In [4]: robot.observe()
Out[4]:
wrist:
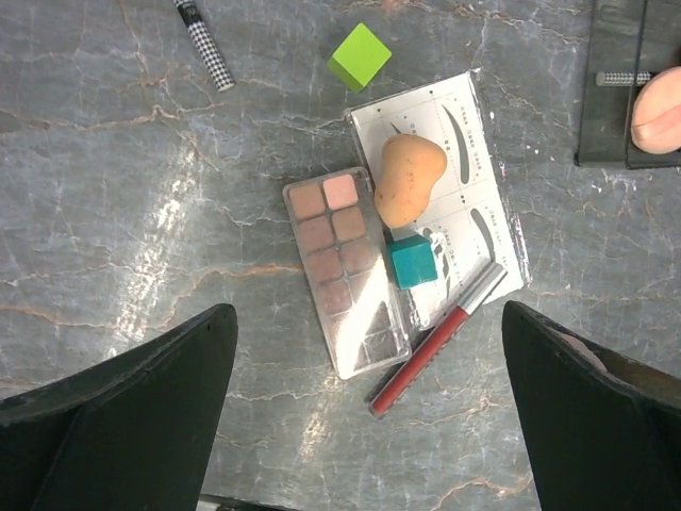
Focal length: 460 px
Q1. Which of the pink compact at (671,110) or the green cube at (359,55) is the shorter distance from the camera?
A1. green cube

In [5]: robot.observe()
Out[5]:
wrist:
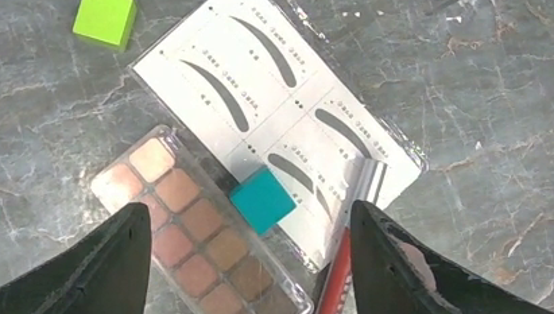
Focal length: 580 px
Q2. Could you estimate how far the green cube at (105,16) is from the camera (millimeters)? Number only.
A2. 284

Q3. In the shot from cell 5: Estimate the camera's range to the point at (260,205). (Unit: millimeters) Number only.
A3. 297

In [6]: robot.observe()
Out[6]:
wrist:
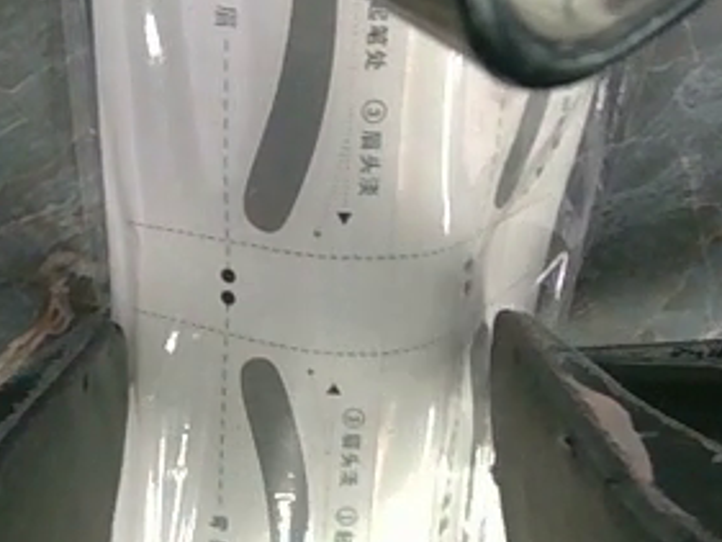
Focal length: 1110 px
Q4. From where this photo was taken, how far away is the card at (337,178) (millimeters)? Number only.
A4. 143

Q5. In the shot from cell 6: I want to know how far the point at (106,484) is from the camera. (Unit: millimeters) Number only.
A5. 137

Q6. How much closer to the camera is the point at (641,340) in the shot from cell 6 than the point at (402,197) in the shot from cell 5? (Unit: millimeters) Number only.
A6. 136

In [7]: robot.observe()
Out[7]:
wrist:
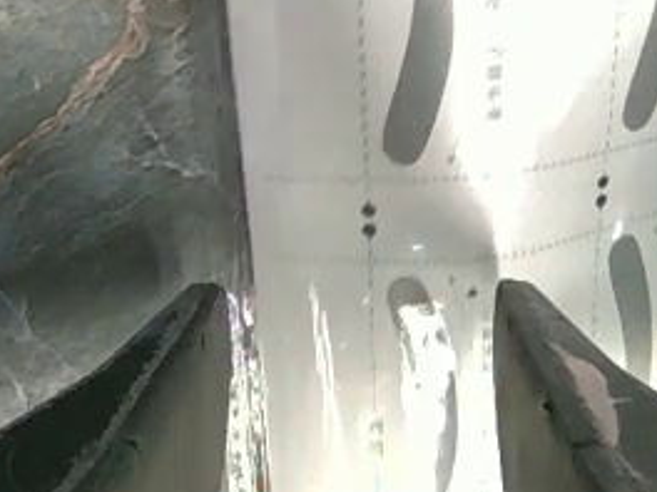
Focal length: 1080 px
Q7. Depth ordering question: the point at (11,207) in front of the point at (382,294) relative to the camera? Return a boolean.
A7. true

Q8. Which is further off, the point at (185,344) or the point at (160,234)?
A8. point at (160,234)

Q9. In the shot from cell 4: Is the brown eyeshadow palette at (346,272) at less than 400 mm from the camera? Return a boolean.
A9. true

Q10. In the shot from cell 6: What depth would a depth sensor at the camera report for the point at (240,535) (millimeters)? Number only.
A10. 167

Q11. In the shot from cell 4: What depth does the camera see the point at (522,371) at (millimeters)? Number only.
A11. 124

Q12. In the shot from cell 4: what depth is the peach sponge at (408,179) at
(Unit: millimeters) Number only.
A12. 258

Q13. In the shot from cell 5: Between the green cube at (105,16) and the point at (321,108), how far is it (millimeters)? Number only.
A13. 124

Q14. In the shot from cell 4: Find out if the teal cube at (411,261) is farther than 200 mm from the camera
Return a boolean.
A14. true

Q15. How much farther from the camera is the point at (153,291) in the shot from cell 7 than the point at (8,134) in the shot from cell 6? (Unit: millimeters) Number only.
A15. 21

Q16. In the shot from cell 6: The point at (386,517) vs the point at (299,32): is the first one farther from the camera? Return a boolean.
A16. true

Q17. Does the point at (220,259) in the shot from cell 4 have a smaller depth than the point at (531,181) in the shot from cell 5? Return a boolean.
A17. true

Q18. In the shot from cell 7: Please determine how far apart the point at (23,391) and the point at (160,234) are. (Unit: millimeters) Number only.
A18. 28

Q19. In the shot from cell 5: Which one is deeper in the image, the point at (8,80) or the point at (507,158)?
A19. point at (507,158)

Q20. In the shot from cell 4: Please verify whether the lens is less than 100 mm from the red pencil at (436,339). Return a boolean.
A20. false

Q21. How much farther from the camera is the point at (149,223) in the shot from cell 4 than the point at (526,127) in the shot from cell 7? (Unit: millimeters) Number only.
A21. 120

